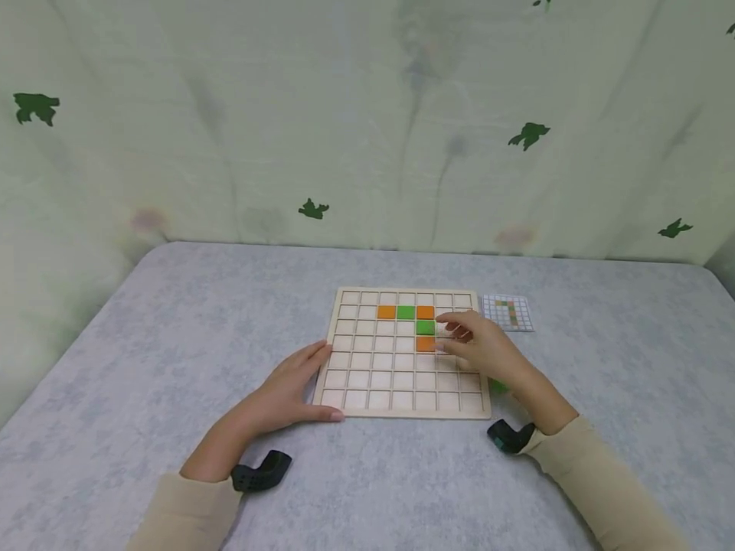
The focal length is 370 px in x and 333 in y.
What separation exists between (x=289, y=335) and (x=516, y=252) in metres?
0.415

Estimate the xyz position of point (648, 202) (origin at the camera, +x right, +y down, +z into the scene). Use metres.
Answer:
(0.446, -0.131, 0.530)

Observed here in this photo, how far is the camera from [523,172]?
0.514 m

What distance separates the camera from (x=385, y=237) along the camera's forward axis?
2.113 feet

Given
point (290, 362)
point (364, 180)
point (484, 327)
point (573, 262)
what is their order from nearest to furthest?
point (484, 327) → point (290, 362) → point (364, 180) → point (573, 262)

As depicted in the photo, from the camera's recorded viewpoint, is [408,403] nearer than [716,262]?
Yes

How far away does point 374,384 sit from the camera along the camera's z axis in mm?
485

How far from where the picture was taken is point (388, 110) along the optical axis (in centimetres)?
46.7

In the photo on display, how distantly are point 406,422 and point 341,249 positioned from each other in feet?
1.153

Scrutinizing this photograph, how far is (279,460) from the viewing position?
412mm

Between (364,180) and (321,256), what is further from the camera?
(321,256)

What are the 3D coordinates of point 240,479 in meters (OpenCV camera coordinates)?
(-0.125, 0.225, 0.385)

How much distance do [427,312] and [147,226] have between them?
495 millimetres

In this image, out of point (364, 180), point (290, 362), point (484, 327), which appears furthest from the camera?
point (364, 180)

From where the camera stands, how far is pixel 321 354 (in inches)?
19.54

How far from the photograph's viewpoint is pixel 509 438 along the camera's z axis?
0.403 metres

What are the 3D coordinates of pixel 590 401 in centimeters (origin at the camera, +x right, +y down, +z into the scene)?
(29.0, 18.4, 44.4)

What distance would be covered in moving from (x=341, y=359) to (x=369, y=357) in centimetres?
3.8

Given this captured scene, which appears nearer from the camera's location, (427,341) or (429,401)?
(429,401)

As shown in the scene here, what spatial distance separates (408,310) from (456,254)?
16.8 cm

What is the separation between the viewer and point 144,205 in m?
0.641

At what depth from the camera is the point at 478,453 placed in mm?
415

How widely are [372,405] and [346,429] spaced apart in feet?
0.137
